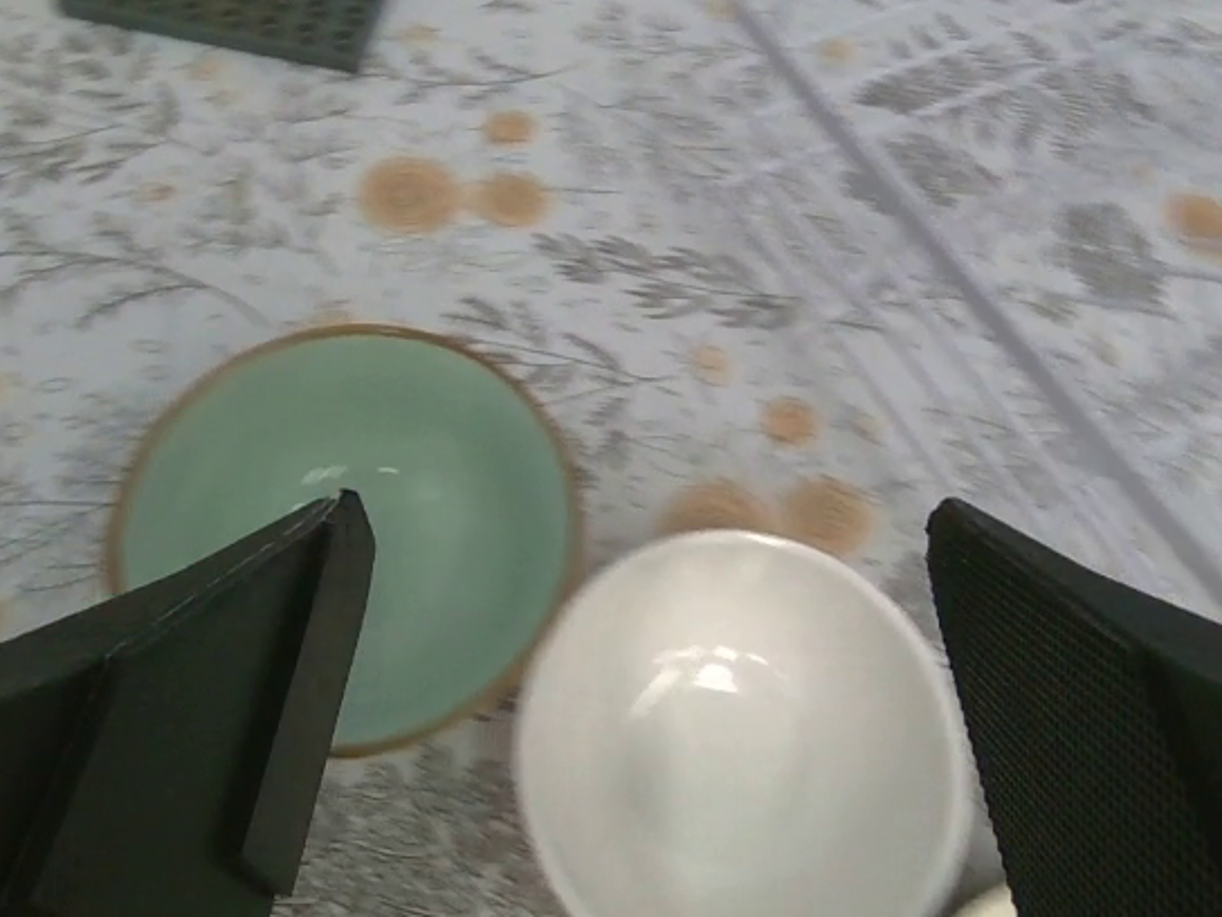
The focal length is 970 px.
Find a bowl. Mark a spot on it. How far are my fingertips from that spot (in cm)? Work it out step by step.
Where the fingertips would meet: at (641, 510), depth ≈ 14.9 cm
Bowl: at (362, 410), depth ≈ 29.5 cm
Forward = object depth - fingertip depth = 29.5 - 14.9 = 14.6 cm
Right of the fingertips ≈ -8.7 cm
Down from the fingertips ≈ -1.2 cm
Straight-line distance = sqrt(forward^2 + right^2 + down^2) = sqrt(14.6^2 + (-8.7)^2 + (-1.2)^2) = 17.0 cm
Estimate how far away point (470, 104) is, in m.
0.415
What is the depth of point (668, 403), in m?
0.357
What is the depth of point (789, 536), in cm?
33.8
